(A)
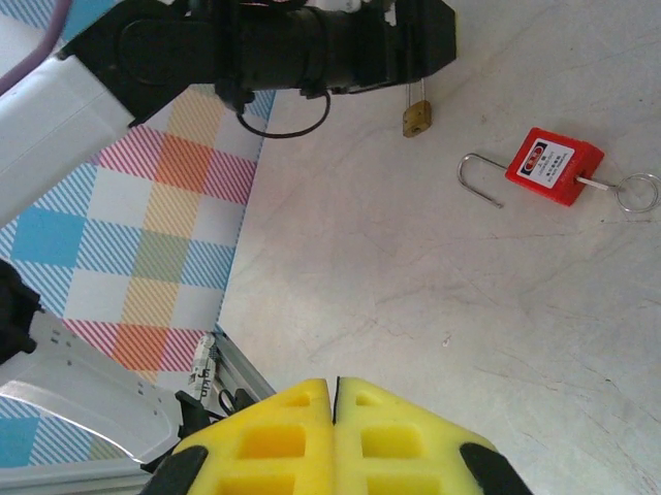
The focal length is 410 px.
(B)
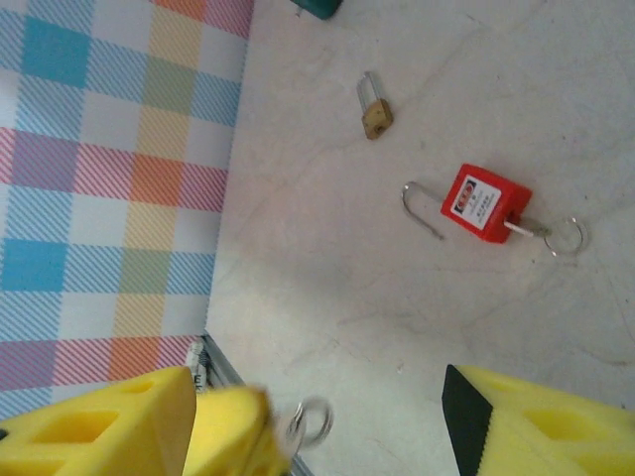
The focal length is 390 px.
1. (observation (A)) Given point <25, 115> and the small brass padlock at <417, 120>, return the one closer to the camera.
point <25, 115>
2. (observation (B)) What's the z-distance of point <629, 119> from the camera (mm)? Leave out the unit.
203
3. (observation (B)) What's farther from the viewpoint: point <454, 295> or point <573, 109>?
point <454, 295>
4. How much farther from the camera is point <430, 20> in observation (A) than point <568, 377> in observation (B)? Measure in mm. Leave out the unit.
90
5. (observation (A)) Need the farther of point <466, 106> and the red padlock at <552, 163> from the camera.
point <466, 106>
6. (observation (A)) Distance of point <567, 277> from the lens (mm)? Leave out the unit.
260
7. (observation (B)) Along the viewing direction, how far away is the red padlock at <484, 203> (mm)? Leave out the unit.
248
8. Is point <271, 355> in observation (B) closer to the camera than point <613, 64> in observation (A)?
Nope.
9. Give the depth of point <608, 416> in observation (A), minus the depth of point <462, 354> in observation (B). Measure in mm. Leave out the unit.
-48
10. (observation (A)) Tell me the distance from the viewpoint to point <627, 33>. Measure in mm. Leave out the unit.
258
